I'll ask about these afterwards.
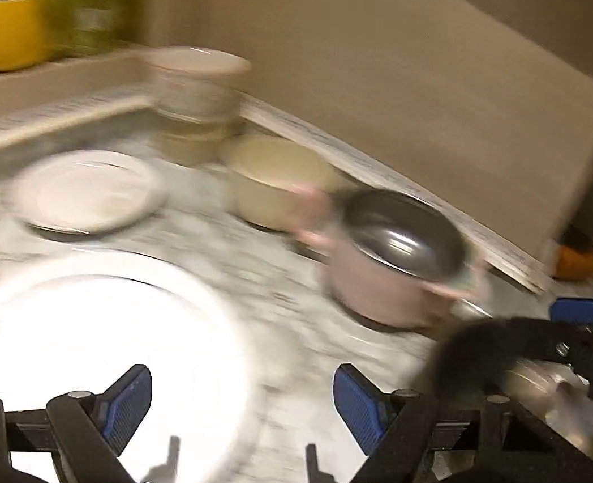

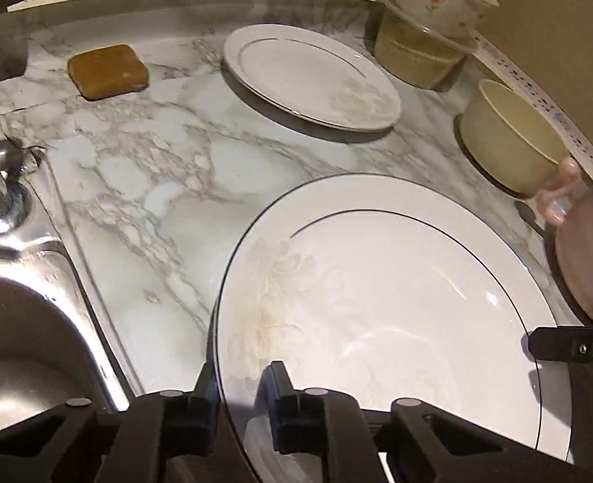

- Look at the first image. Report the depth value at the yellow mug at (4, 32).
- 12.4 inches
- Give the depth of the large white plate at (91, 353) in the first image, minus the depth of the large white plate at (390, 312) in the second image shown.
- 2.0 inches
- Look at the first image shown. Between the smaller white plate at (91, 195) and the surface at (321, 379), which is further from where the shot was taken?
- The smaller white plate at (91, 195)
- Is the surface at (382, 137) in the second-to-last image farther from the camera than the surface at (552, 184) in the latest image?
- Yes
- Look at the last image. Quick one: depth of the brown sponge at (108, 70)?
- 10.1 inches
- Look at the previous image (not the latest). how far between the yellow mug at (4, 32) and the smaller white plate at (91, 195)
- 8.0 inches
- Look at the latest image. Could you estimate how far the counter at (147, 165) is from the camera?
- 9.2 inches
